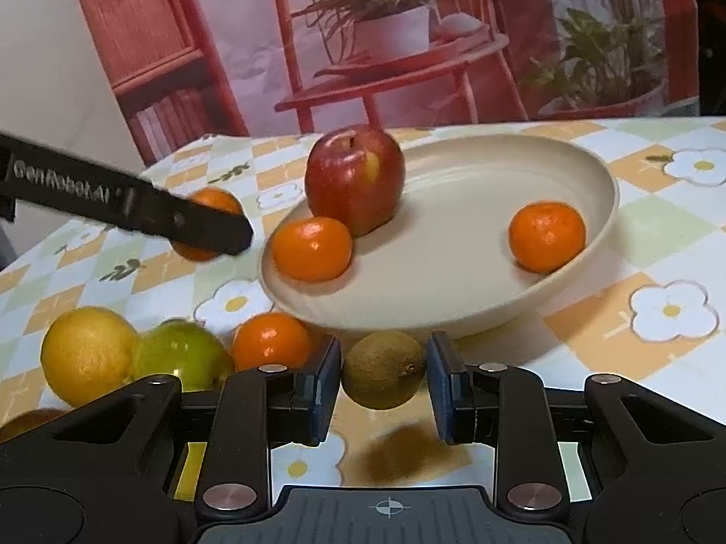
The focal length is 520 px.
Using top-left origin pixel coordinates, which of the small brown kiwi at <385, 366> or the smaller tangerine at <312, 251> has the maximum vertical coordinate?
the small brown kiwi

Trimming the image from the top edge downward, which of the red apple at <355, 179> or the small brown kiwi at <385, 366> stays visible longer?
the small brown kiwi

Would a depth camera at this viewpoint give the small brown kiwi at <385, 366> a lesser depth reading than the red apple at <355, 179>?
yes

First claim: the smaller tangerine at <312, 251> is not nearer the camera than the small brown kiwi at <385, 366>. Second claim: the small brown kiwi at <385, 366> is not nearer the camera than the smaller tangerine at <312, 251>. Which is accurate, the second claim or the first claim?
the first claim

